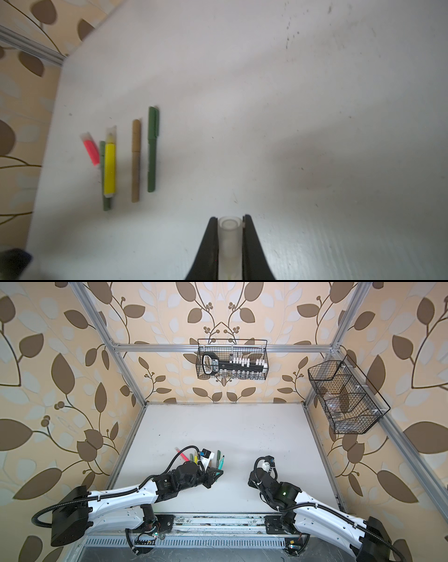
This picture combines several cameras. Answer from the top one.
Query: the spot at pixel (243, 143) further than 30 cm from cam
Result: No
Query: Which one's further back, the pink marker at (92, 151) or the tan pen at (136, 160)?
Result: pink marker
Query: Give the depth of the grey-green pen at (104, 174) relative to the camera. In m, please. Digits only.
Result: 0.298
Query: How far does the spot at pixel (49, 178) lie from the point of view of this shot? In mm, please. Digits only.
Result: 437
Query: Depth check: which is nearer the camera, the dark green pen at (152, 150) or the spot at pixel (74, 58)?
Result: dark green pen at (152, 150)
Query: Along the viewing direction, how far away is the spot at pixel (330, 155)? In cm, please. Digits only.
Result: 15.3
